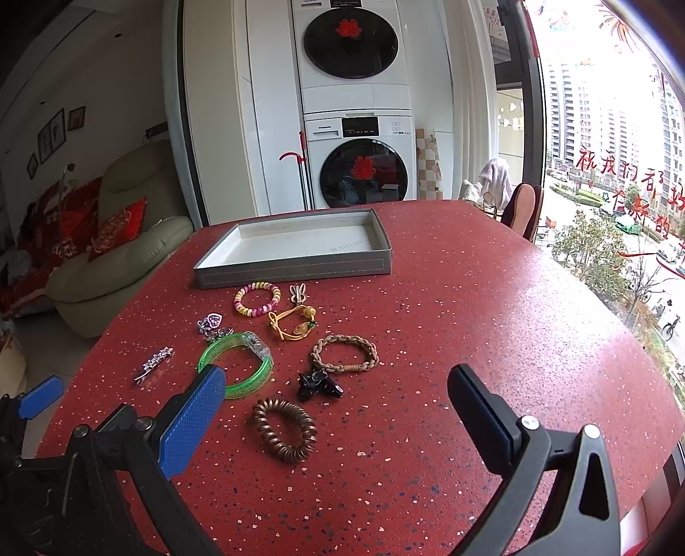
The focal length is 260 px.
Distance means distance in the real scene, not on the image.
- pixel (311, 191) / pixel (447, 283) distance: 122.7 cm.
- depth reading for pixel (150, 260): 88.4 cm.
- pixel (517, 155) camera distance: 110.4 cm.
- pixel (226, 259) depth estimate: 45.1 cm.
